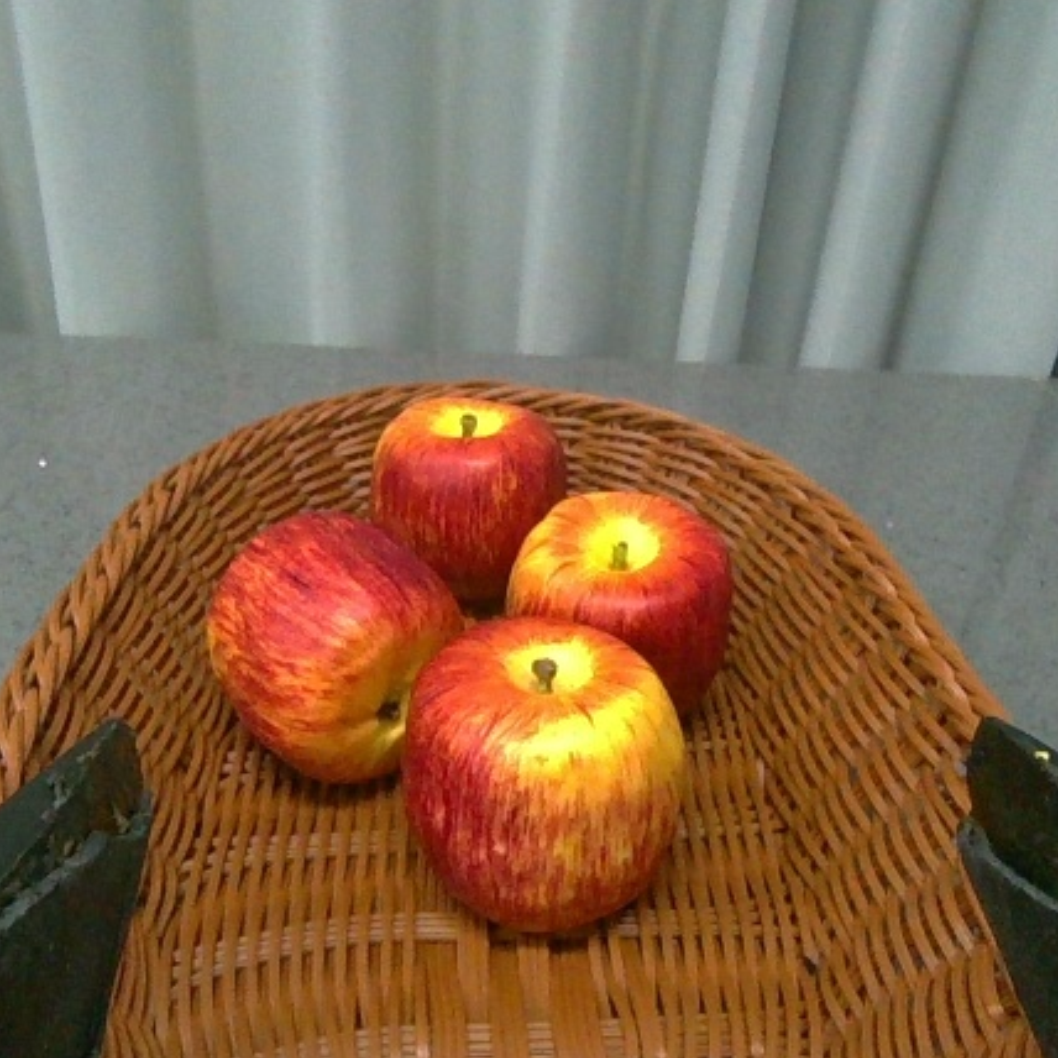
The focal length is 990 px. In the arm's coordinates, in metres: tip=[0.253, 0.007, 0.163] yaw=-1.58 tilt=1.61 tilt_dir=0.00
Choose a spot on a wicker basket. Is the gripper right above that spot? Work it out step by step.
Wicker basket: at (280, 985)
Where the gripper would land: below the image
Offset right in the image ~ -0.045 m
Offset up in the image ~ 0.078 m
Image right, in the arm's axes = (cos(yaw), sin(yaw)) = (cos(-1.58), sin(-1.58)) = (-0.009, -1.000)
Image up, in the arm's axes = (-sin(yaw), cos(yaw)) = (1.000, -0.009)
Move = offset right * image right + offset up * image up = -0.045 * (-0.009, -1.000) + 0.078 * (1.000, -0.009) = (0.078, 0.044) m
Goal = tip + move = (0.253, 0.007) + (0.078, 0.044) = (0.331, 0.051) m
Distance to move = sqrt(0.078**2 + 0.044**2) = 0.090 m
Lined up (within 0.02 m)? 0.090 >= 0.02, so no
